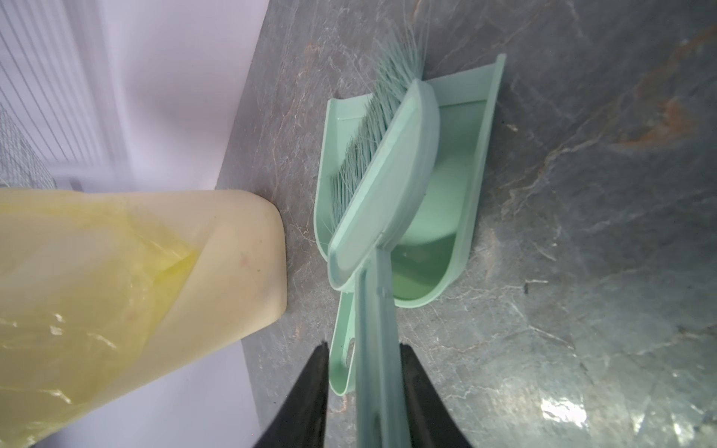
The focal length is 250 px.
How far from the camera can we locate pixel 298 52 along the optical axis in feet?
0.87

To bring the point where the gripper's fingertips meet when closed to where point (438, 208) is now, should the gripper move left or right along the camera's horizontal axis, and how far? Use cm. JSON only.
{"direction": "right", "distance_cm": 4.7}

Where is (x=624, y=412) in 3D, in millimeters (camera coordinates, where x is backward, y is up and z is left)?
(-104, -77, -108)

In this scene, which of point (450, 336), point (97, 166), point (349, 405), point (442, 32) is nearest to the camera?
point (442, 32)

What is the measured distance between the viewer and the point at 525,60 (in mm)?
115

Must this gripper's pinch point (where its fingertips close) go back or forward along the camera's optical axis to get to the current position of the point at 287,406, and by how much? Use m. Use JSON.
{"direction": "back", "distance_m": 0.029}

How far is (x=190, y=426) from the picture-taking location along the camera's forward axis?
0.62 metres

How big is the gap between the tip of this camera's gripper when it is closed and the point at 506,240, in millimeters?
92

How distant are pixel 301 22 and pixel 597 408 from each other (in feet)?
1.12

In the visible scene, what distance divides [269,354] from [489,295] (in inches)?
18.57

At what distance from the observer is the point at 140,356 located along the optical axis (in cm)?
25.4

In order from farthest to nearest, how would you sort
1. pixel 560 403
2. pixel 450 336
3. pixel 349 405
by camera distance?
pixel 349 405 > pixel 450 336 > pixel 560 403

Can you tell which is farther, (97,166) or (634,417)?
(97,166)

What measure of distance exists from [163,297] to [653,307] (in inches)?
13.68

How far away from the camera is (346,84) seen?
21.1cm

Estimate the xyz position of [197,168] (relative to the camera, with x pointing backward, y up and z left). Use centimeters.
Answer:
(-61.4, 10.9, 40.3)

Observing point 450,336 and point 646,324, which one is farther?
point 450,336

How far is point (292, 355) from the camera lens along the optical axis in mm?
387

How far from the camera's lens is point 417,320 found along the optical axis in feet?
0.60

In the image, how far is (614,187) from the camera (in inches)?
3.88

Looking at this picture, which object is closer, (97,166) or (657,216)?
(657,216)

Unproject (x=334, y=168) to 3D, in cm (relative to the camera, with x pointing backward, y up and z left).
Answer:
(-22.3, 3.9, 2.5)

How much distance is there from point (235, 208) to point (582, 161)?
1.096 feet

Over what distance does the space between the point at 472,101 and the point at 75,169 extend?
0.74 m

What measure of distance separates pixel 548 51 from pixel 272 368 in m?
0.56

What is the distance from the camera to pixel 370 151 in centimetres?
18.6

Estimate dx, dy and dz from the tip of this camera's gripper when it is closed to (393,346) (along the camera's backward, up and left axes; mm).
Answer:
(16, 13, -11)
